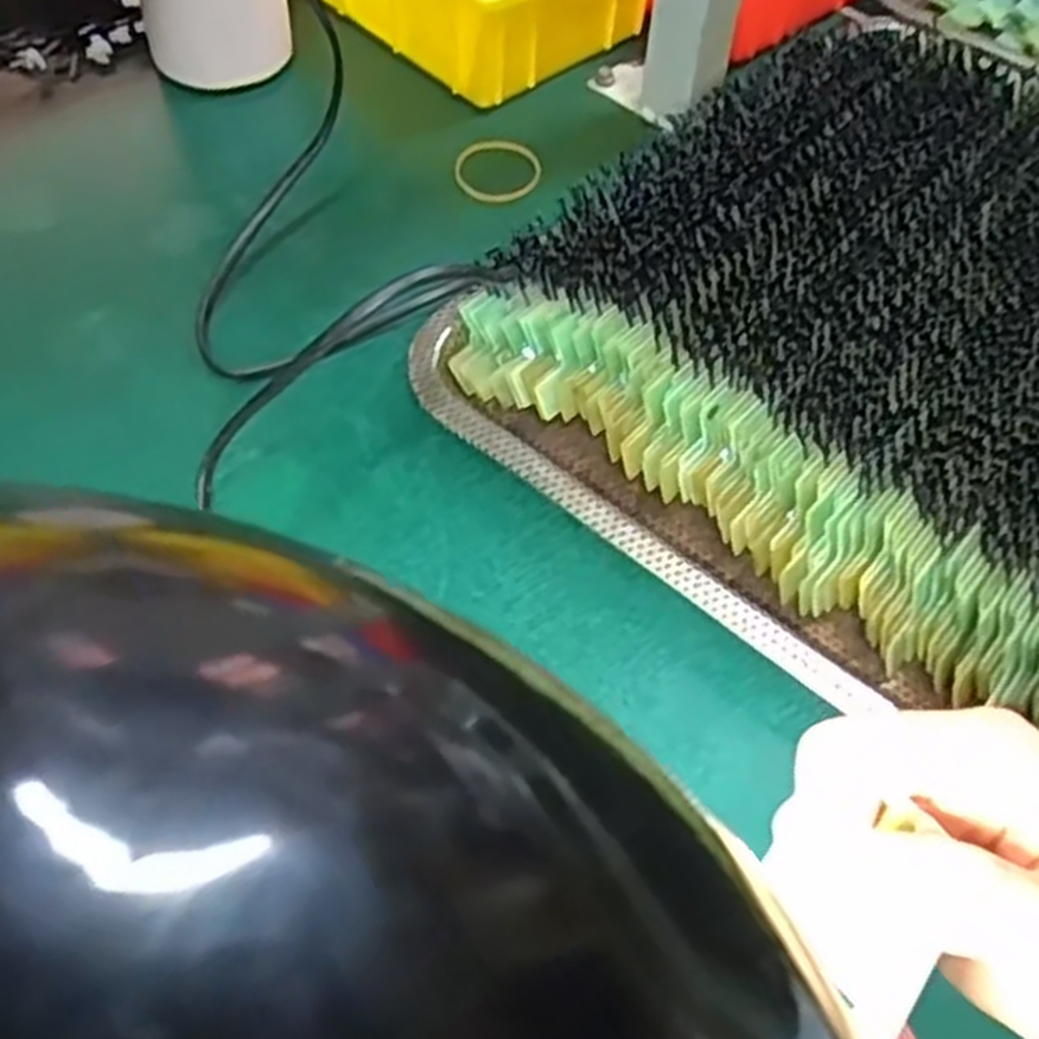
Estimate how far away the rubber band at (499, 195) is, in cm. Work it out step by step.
Opposite edges: (453, 172), (542, 172)
Real size ≈ 4.3 cm
Size in the image = 542 - 453 = 89 px
Focal length ≈ 1070 px
Distance from the camera = focal length · real size / size in the image = 1070 · 4.3 / 89 = 51.7 cm
